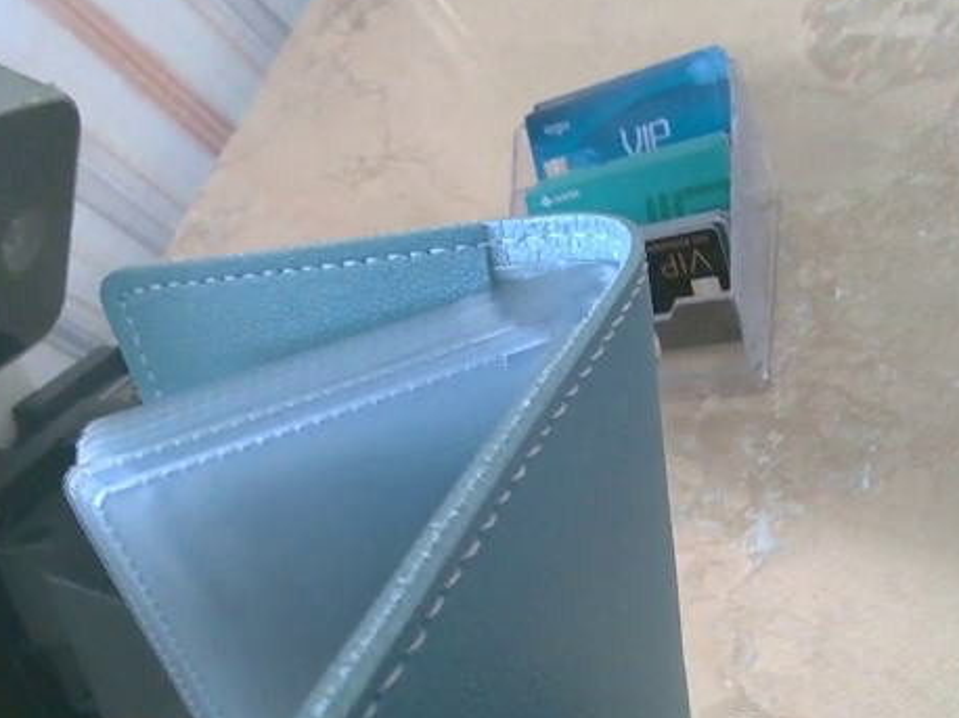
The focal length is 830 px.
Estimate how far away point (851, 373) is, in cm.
32.0
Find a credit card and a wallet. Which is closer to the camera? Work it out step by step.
Credit card: pixel (660, 105), depth ≈ 34.2 cm
Wallet: pixel (375, 522), depth ≈ 9.4 cm
Compare the depths: 9.4 < 34.2
Answer: wallet
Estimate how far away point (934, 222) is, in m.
0.32
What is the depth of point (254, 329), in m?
0.11
